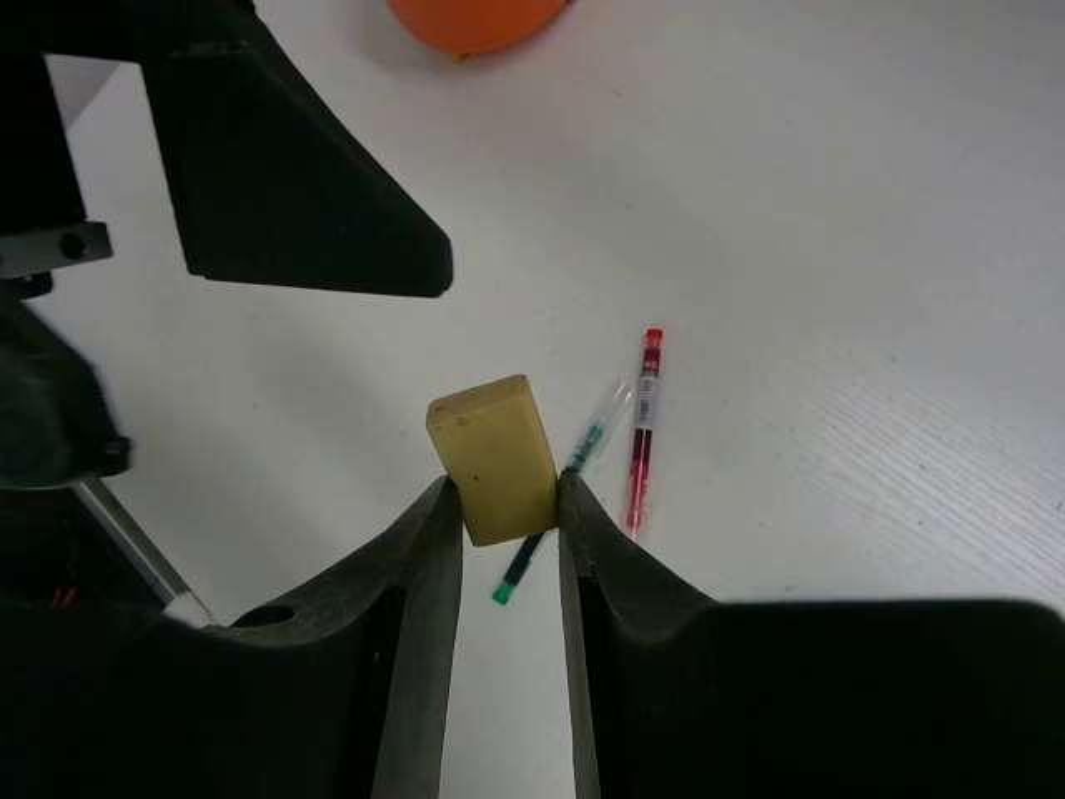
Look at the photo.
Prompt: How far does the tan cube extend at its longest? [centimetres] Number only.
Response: 3.3

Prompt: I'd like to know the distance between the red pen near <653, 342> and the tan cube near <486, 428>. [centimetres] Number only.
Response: 25.3

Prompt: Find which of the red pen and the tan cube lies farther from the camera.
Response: red pen

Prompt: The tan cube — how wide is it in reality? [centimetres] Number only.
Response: 2.1

